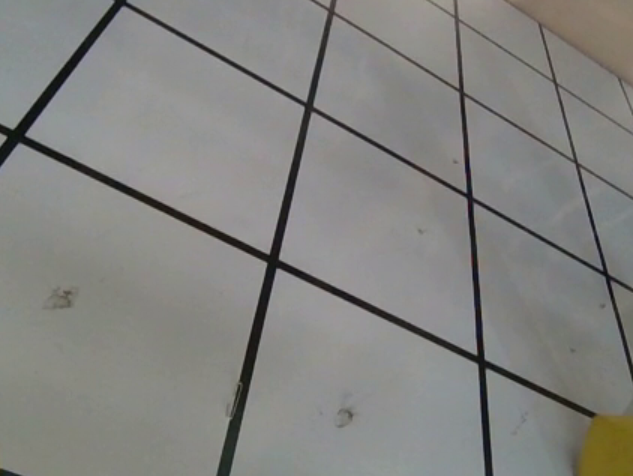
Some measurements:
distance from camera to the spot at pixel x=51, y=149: 8 inches
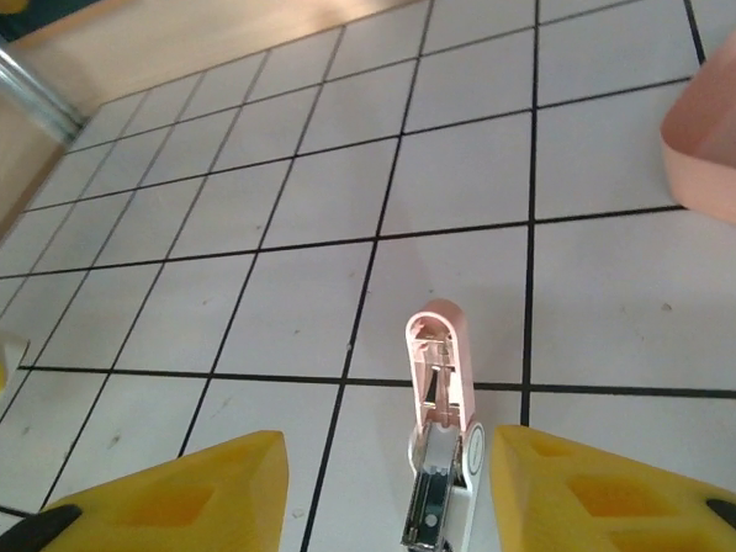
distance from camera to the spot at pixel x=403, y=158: 14 inches
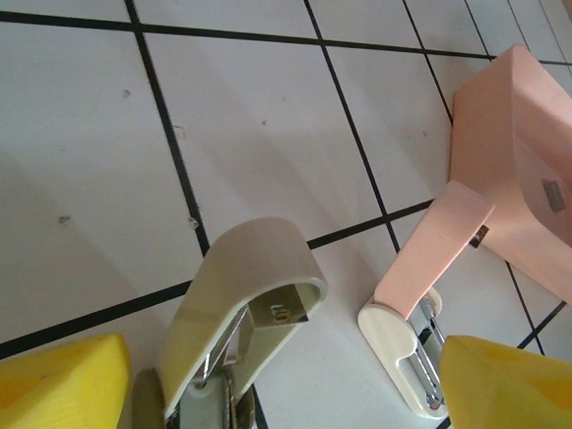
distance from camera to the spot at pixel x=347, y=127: 8 inches
